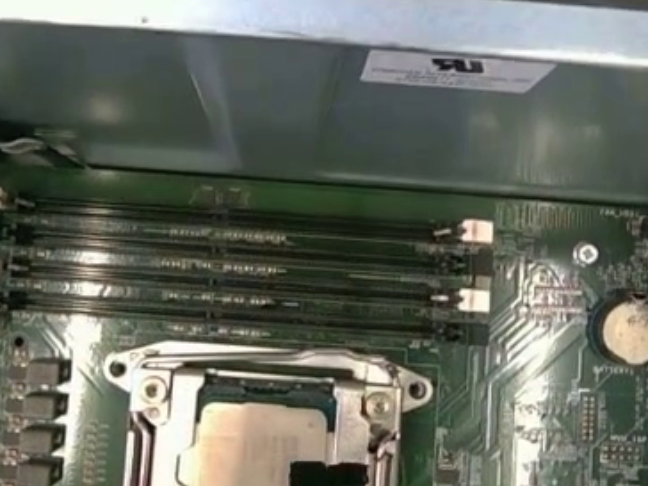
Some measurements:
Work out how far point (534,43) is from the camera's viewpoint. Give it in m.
Point (534,43) sits about 0.080 m away.

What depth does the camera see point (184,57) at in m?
Maybe 0.123 m.

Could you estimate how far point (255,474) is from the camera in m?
Looks like 0.212 m.

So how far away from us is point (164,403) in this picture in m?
0.216 m from the camera.

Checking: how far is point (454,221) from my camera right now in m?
Depth: 0.219 m.

